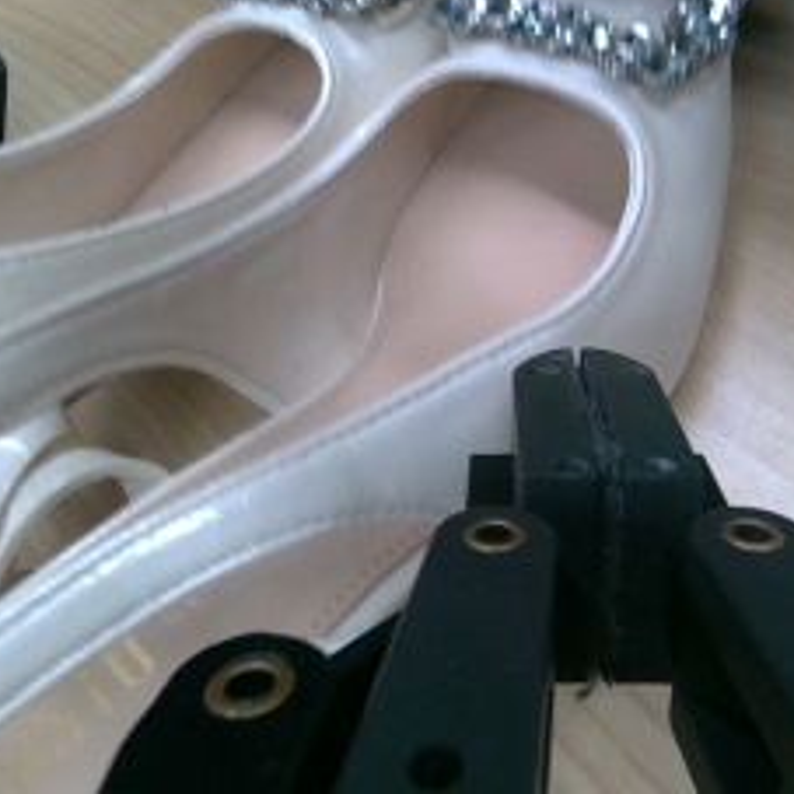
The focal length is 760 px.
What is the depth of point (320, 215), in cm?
16.2
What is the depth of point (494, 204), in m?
0.180
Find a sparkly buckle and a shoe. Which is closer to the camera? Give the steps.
Sparkly buckle: at (655, 54), depth ≈ 14.0 cm
Shoe: at (498, 236), depth ≈ 17.7 cm
Comparison: 14.0 < 17.7
Closer: sparkly buckle
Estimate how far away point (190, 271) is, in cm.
13.0
